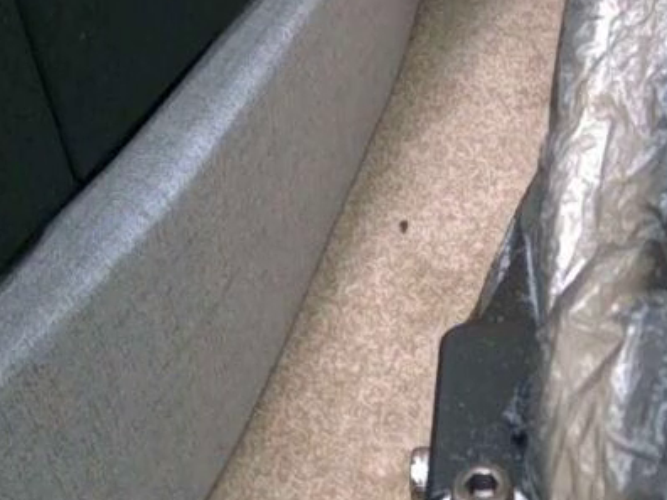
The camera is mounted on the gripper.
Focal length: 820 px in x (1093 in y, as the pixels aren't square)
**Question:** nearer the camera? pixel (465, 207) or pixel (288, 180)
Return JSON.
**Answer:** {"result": "pixel (288, 180)"}

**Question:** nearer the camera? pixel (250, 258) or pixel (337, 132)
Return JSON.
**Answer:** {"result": "pixel (250, 258)"}

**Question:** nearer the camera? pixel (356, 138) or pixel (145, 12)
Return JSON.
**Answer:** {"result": "pixel (145, 12)"}

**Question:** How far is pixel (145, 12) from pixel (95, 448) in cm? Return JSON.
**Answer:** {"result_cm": 18.9}

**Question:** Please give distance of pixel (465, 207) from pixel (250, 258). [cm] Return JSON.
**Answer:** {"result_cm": 23.1}

